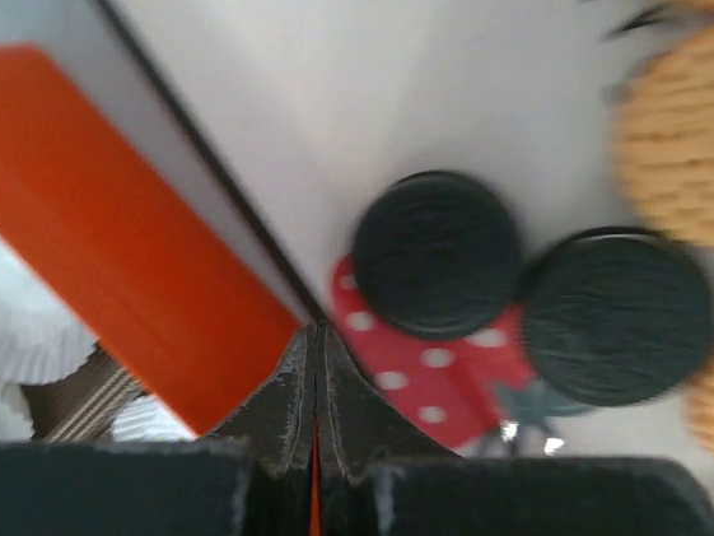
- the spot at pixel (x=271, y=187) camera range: 6.5in.
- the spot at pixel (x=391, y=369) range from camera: 6.6in.
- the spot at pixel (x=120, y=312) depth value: 5.2in.
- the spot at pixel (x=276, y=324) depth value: 6.6in.
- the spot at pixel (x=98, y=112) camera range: 6.6in.
